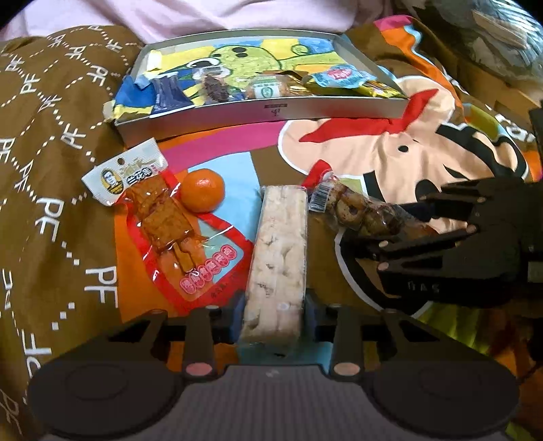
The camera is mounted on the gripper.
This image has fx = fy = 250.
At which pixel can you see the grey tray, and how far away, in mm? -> (264, 112), 240 millimetres
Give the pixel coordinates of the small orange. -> (202, 190)
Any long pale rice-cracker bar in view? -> yep
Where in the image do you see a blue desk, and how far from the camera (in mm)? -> not in this picture
